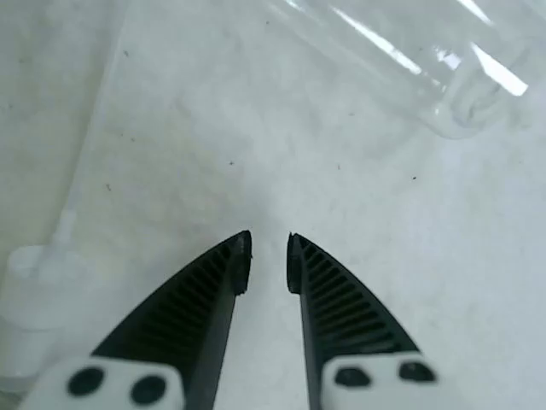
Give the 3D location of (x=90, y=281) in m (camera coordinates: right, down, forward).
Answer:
(-0.068, 0.027, 0.138)

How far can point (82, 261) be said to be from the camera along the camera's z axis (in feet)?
0.449

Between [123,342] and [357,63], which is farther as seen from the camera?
[357,63]

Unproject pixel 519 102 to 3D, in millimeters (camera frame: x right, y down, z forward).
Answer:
(96, -41, 155)

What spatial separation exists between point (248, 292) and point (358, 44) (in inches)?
4.00

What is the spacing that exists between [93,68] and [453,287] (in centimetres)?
15.8

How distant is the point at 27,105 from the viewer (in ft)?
0.421

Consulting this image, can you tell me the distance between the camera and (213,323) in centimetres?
9.6

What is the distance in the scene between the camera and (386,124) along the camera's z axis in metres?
0.147

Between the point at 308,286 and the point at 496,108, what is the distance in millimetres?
109

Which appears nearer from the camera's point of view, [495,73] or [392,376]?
[392,376]

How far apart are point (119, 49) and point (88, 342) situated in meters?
0.104

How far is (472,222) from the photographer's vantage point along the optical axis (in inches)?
6.19

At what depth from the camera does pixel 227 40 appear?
13.6 cm

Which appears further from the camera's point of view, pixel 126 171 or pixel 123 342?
pixel 126 171

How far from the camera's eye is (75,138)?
132mm

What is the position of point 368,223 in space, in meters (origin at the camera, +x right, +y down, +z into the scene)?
(0.034, 0.007, 0.150)

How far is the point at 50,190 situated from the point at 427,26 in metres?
0.150

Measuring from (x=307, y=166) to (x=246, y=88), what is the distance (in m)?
0.036

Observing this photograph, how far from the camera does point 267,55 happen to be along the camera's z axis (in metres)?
0.139

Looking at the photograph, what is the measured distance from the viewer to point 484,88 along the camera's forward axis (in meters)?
0.151
